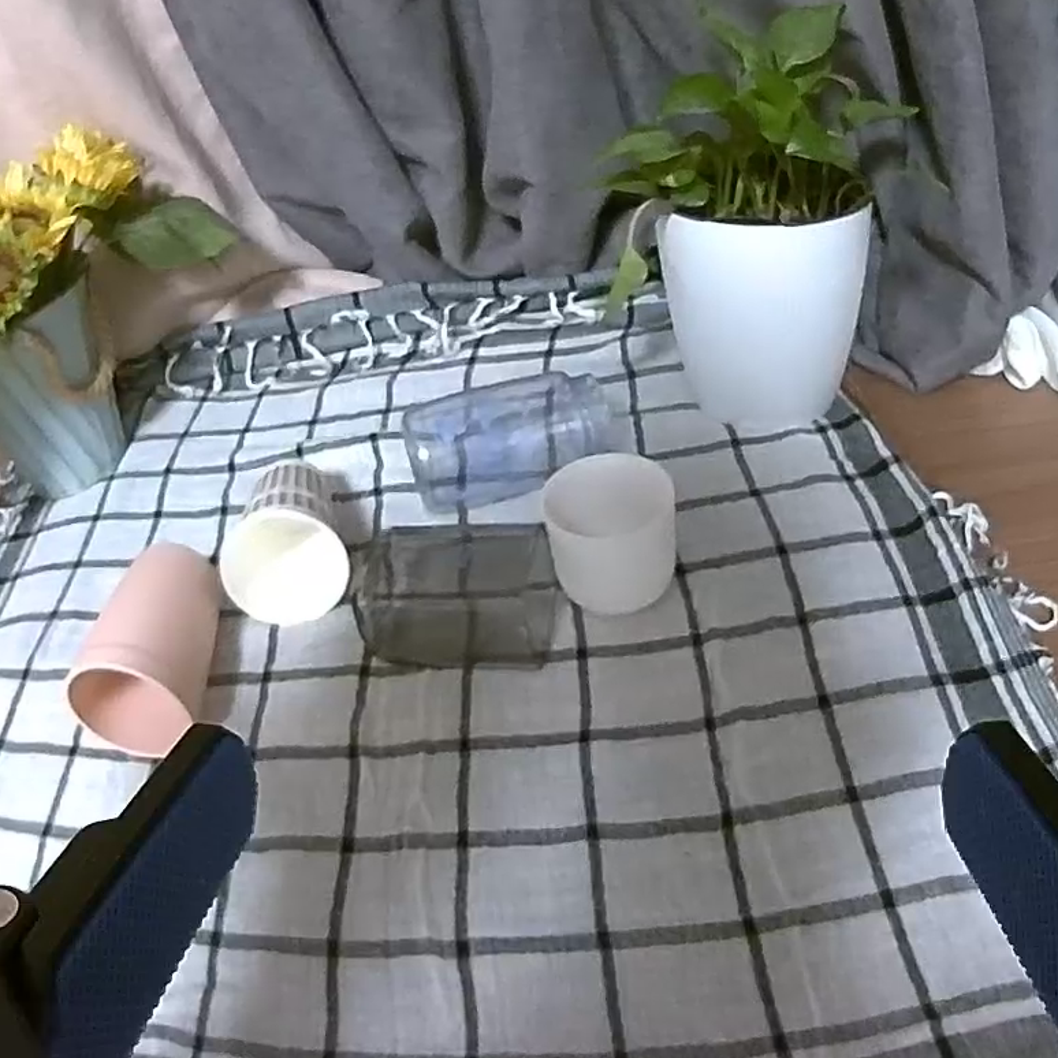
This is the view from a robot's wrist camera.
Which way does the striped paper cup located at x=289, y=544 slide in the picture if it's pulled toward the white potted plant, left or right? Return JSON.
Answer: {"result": "right"}
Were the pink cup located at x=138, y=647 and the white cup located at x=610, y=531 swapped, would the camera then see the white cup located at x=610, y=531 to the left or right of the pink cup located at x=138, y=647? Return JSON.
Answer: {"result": "left"}
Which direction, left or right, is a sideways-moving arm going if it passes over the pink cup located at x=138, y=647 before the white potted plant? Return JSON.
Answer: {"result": "right"}
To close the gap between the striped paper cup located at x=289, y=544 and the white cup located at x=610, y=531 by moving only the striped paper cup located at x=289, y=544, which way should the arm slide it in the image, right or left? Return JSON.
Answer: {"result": "right"}
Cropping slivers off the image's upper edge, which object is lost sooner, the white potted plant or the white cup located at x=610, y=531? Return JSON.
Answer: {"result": "the white potted plant"}
